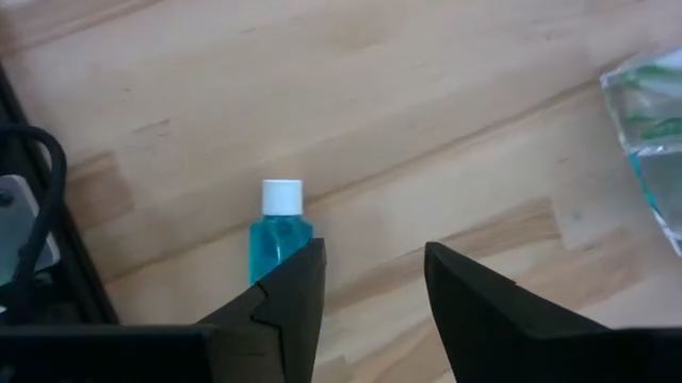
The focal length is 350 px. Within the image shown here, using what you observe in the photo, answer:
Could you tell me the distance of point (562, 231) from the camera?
237 mm

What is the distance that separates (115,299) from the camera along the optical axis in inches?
8.22

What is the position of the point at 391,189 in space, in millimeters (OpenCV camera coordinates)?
(31, -3, 224)

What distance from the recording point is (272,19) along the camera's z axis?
213mm

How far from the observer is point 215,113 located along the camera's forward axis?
0.693 ft

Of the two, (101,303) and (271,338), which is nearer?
(271,338)

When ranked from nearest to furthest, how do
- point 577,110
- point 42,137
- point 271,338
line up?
point 271,338, point 42,137, point 577,110

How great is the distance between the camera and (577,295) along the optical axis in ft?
0.788

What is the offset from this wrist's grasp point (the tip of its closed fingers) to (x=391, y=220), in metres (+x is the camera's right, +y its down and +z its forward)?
(0.021, -0.002, 0.115)

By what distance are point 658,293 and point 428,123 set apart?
0.209 metres

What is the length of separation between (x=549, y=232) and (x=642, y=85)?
0.403 feet

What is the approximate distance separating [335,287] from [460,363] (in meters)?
0.145

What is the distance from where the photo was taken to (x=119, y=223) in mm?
208

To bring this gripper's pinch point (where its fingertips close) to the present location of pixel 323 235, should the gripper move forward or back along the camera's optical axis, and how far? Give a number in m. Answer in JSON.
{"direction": "forward", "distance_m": 0.111}

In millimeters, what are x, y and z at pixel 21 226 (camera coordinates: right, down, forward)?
(-171, 17, 181)

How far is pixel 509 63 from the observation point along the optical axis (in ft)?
0.752

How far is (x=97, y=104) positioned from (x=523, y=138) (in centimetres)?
27.1

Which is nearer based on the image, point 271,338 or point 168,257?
point 271,338

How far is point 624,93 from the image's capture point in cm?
23.8

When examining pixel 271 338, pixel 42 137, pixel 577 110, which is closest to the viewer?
pixel 271 338

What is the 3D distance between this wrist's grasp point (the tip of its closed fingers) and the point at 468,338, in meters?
0.039

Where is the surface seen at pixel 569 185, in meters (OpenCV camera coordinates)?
(0.156, -0.006, 0.237)

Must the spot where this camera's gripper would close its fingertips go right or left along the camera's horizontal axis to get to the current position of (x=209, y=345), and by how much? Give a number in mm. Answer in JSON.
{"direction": "left", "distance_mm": 24}

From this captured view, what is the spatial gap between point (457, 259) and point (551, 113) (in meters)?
0.194

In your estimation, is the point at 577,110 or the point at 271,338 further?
the point at 577,110

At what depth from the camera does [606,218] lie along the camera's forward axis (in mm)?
240

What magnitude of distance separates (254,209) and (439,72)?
0.148 meters
